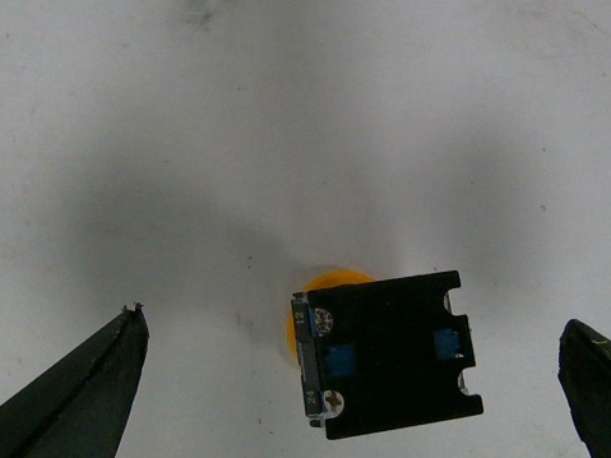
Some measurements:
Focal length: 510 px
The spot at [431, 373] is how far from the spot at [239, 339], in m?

Estimated: 0.086 meters.

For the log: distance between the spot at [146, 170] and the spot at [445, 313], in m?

Approximately 0.120 meters.

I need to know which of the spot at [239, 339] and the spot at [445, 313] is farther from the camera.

The spot at [239, 339] lies farther out.

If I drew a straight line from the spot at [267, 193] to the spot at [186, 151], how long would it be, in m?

I get 0.033 meters.

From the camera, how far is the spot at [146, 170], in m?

Estimated at 0.181 meters.

